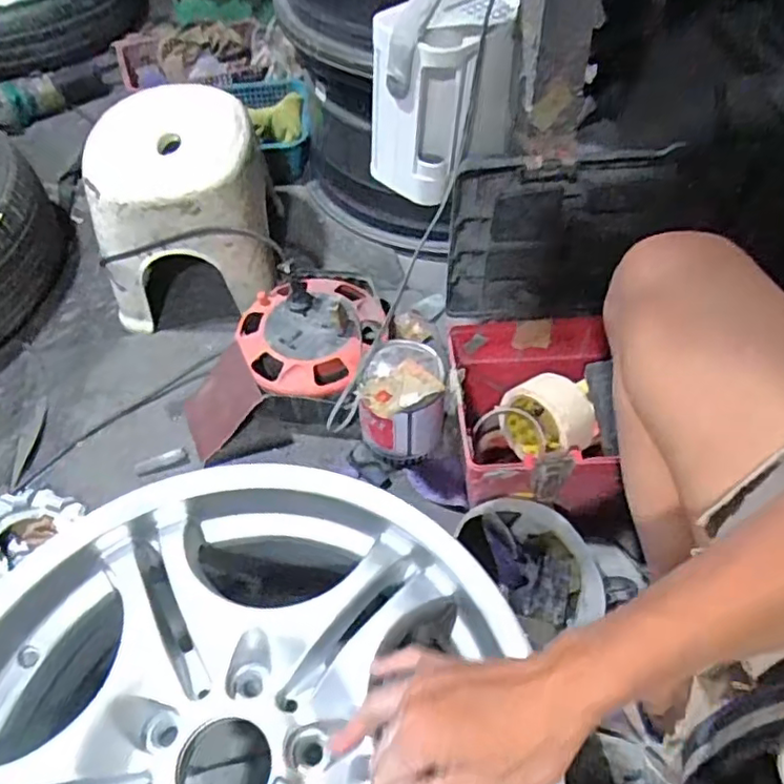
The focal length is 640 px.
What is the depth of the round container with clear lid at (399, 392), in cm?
77.7
